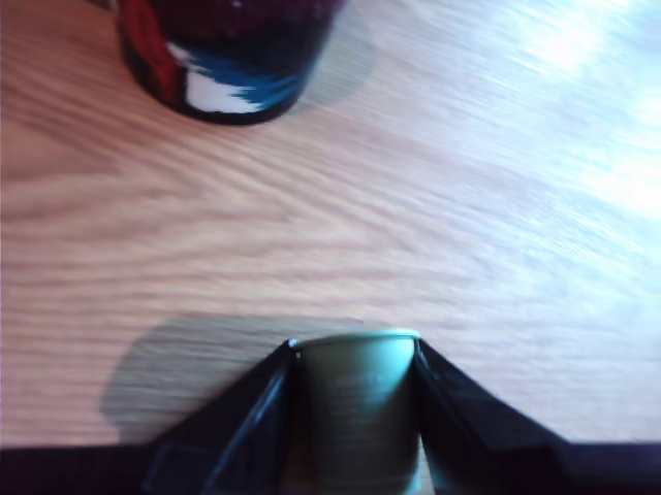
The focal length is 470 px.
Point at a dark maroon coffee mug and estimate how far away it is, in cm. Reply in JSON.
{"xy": [227, 57], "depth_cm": 13.6}
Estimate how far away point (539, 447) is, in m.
0.06
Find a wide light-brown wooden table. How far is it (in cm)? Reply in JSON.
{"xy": [434, 206], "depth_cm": 17.7}
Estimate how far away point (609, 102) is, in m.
0.26
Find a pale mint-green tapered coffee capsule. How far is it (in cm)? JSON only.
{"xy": [356, 397], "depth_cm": 10.5}
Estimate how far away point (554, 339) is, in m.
0.17
